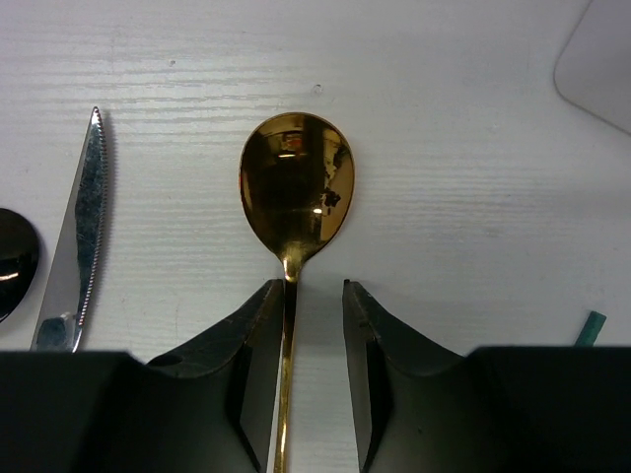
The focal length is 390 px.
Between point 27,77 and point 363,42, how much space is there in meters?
0.12

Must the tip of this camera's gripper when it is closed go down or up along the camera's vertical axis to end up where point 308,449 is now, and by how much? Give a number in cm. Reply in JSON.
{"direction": "down", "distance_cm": 6.8}

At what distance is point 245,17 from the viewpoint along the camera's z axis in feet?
0.44

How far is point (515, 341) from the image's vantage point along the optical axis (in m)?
0.15

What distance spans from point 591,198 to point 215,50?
0.484 ft

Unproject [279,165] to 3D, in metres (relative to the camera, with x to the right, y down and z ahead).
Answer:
(-0.011, -0.024, 0.135)

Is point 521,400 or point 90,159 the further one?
point 90,159

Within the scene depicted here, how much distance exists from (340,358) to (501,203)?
8.5cm

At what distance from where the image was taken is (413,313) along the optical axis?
15.1 cm

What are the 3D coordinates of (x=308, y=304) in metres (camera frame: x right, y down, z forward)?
(-0.002, 0.027, 0.151)

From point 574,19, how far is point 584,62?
16mm

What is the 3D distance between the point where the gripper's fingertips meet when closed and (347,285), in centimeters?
1.8

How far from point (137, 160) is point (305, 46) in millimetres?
73

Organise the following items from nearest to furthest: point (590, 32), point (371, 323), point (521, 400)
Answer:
point (521, 400), point (371, 323), point (590, 32)

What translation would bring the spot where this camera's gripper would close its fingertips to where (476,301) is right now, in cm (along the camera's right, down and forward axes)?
(6.4, 0.5, 0.0)

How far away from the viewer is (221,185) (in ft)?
0.47

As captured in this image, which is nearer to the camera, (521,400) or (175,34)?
(521,400)

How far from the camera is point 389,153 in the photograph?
5.57 inches

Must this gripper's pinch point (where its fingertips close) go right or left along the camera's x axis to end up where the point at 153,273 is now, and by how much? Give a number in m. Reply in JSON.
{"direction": "left", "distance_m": 0.061}

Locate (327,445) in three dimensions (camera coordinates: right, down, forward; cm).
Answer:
(0.7, 8.7, 16.0)

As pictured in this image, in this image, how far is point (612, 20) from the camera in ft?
0.43

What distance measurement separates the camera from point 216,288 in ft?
0.49

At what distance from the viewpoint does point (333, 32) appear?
0.444ft

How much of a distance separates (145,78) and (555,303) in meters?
0.17

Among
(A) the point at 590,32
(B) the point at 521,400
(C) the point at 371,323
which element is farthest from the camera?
(A) the point at 590,32

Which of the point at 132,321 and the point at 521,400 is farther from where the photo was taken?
the point at 132,321

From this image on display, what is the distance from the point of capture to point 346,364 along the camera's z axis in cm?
15.4
